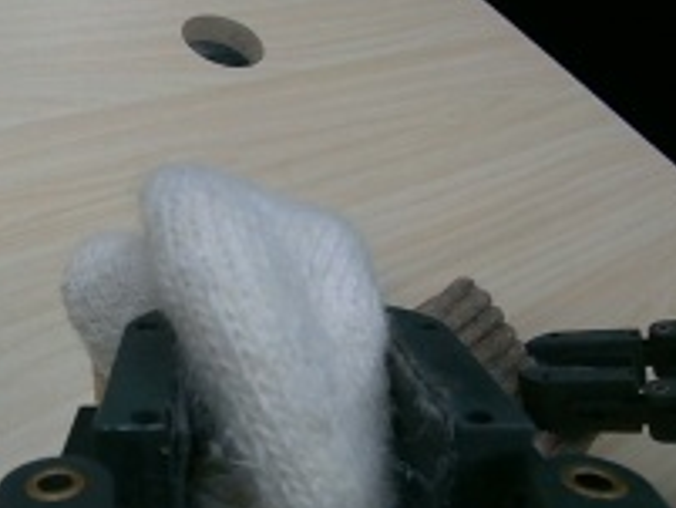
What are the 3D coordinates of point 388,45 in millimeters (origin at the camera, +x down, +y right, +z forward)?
(-133, 30, 492)

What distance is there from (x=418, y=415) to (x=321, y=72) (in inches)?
14.92

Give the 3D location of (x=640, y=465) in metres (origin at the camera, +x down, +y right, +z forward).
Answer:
(0.094, 0.132, 0.339)

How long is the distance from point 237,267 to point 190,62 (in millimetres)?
334

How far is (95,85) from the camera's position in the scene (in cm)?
36.0

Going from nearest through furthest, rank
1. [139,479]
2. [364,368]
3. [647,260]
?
[139,479]
[364,368]
[647,260]

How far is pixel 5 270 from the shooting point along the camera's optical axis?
270 mm

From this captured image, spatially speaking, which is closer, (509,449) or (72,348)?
(509,449)

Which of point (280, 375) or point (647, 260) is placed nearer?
point (280, 375)

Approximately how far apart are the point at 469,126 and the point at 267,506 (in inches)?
15.89

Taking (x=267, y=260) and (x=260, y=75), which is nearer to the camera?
(x=267, y=260)

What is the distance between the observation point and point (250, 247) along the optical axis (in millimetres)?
95

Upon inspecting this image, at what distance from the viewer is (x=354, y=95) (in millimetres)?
439

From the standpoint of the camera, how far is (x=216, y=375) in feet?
0.284

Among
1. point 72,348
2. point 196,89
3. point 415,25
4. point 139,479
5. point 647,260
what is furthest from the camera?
point 415,25

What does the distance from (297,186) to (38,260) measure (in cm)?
13.7

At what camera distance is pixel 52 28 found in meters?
0.375

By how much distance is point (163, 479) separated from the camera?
72 mm

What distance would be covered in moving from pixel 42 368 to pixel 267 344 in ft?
0.634

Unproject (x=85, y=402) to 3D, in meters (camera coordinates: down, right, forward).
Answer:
(0.053, -0.090, 0.249)

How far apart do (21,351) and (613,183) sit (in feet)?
1.210

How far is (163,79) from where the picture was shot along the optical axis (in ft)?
1.255

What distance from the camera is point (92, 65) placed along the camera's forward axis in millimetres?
369
